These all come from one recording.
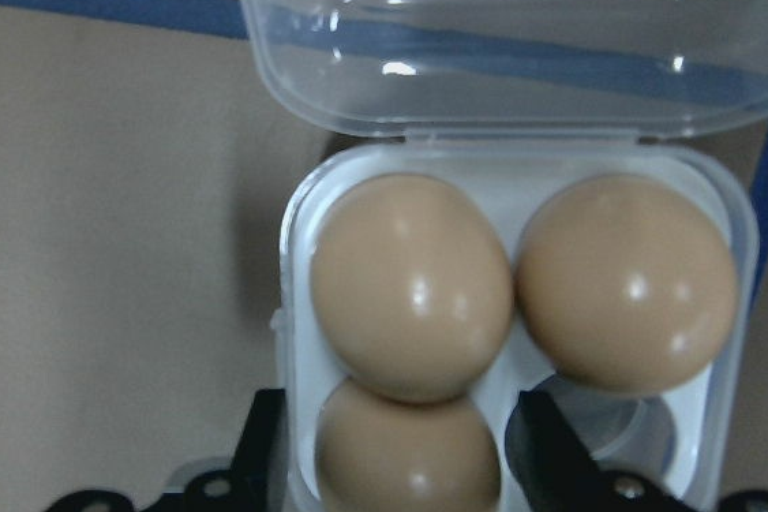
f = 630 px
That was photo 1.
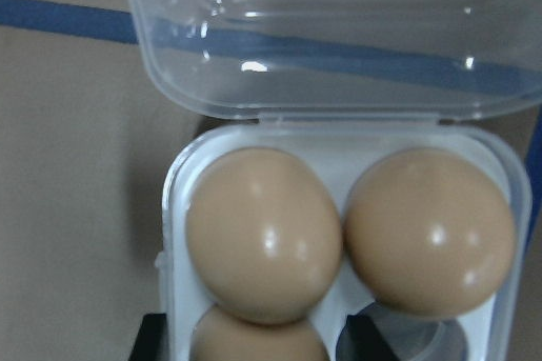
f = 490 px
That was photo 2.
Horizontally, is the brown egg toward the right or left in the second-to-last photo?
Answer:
right
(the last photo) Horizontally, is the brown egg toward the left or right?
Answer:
right
